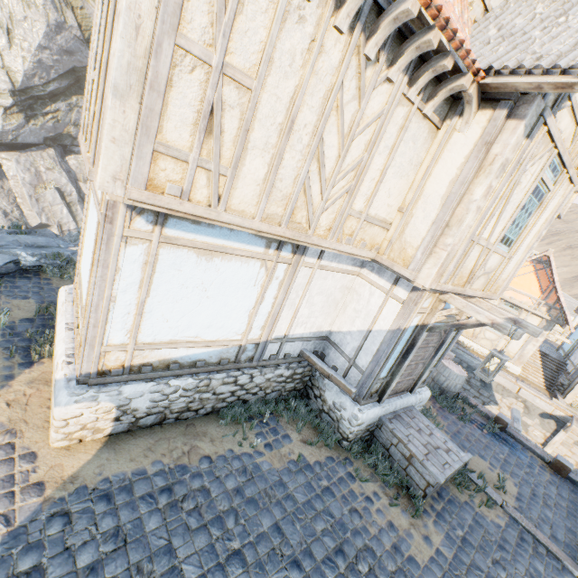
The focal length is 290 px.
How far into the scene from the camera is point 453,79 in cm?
413

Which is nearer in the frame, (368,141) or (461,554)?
(368,141)

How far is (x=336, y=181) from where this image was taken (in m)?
4.21

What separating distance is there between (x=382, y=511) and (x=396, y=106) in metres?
6.87

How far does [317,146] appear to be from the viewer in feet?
12.3

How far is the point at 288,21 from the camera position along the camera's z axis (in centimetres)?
293

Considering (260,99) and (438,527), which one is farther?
(438,527)

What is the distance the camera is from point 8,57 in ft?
71.5

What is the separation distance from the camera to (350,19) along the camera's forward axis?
10.4 feet

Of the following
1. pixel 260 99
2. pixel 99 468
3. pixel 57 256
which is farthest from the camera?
pixel 57 256

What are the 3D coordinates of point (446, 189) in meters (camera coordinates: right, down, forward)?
(2.57, -1.63, 4.71)

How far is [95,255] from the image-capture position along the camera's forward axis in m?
3.99

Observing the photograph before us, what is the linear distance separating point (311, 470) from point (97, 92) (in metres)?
6.72

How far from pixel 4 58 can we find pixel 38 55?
2186 millimetres

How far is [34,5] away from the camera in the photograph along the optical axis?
22.0 meters

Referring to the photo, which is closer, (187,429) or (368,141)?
(368,141)

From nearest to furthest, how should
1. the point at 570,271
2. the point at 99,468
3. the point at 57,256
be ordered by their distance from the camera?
the point at 99,468 → the point at 57,256 → the point at 570,271

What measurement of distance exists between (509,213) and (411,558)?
20.4 ft

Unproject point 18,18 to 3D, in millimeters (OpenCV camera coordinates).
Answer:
(-20313, -20313, 21703)

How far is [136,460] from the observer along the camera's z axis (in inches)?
181

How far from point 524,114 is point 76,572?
8096 mm

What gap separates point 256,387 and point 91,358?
3222 mm

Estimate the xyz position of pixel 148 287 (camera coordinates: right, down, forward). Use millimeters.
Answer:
(-2001, -19, 4117)
